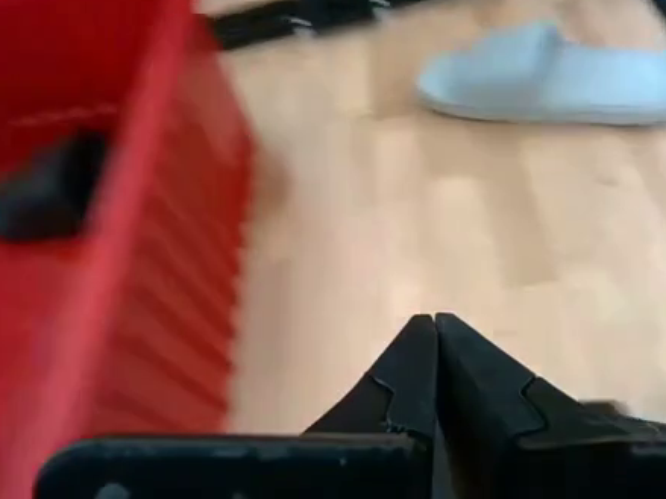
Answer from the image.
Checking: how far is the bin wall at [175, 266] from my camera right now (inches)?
The camera is 13.5in from the bin wall at [175, 266].
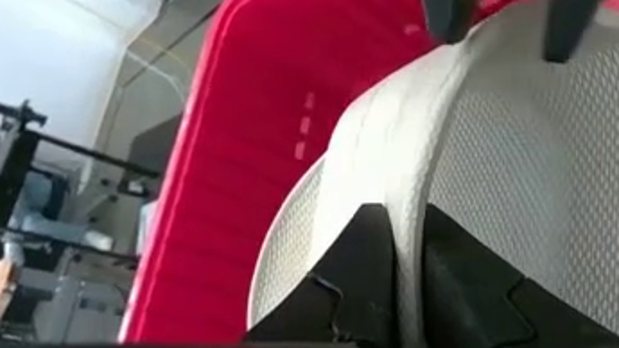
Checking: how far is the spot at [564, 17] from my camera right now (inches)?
The camera is 3.3in from the spot at [564, 17].
